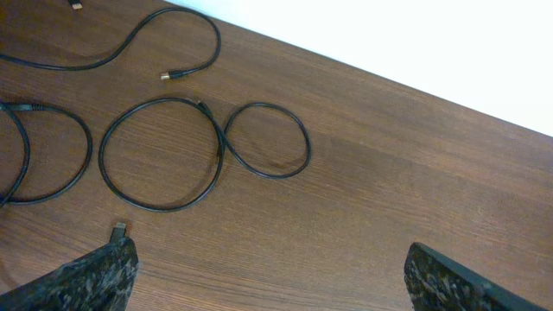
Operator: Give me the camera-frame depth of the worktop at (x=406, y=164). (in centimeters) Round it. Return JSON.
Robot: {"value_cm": 48}
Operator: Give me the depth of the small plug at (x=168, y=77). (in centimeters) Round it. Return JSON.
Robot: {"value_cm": 44}
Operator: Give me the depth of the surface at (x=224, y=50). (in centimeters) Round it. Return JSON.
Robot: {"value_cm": 48}
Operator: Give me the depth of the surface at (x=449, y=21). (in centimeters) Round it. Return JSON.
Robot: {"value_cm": 39}
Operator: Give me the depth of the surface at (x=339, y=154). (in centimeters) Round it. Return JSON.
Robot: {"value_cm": 46}
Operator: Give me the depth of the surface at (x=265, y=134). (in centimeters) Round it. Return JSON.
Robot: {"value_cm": 45}
